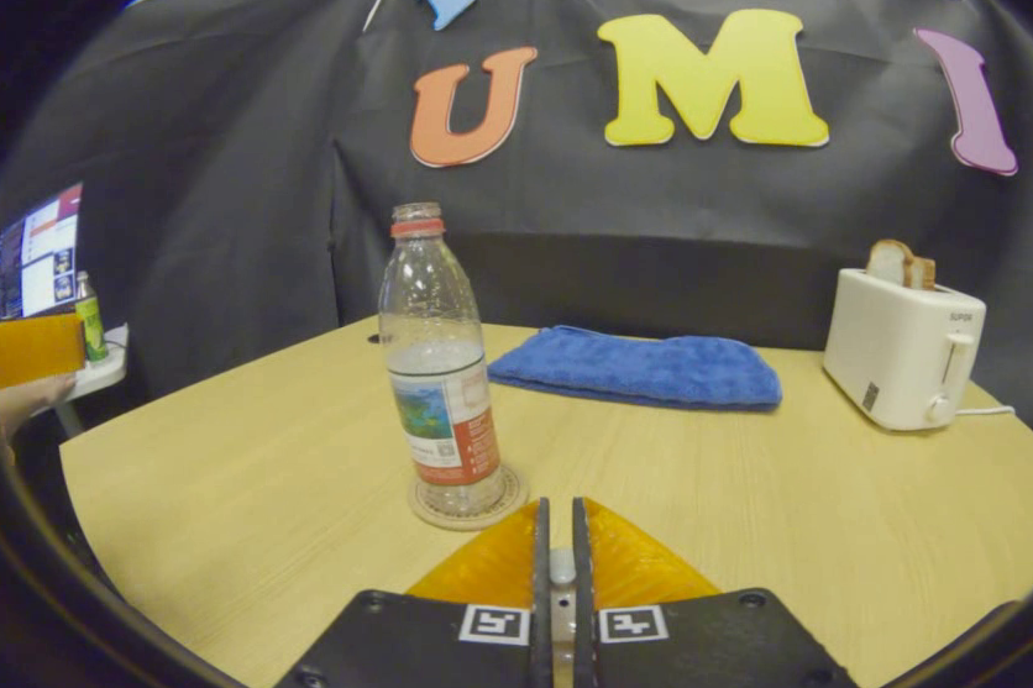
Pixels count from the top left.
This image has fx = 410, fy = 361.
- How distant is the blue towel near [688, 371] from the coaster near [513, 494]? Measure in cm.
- 28.2 centimetres
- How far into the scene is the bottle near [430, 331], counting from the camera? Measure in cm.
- 21.9 centimetres
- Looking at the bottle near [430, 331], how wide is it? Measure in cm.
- 5.9 centimetres
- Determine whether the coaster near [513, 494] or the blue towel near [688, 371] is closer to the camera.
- the coaster
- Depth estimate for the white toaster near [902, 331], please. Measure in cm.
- 31.0 centimetres
